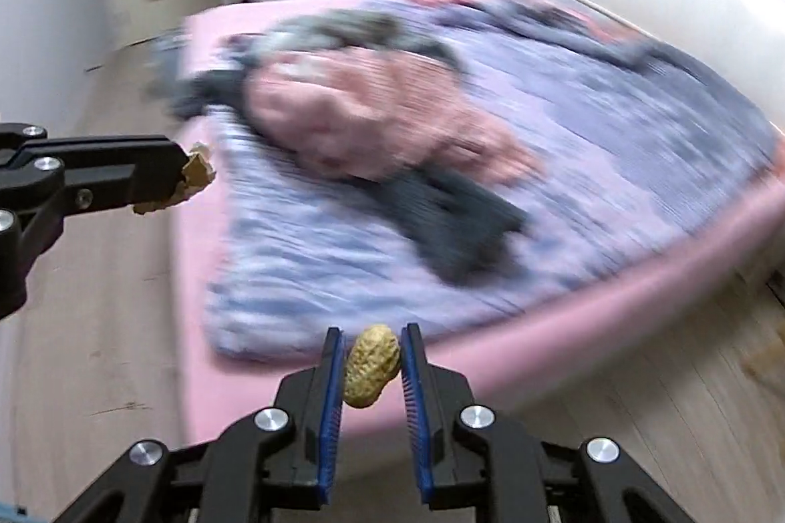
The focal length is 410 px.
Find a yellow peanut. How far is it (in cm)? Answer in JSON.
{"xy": [373, 363], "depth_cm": 12.7}
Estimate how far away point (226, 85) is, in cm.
83.0
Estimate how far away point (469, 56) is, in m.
1.14
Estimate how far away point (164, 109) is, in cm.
185.5
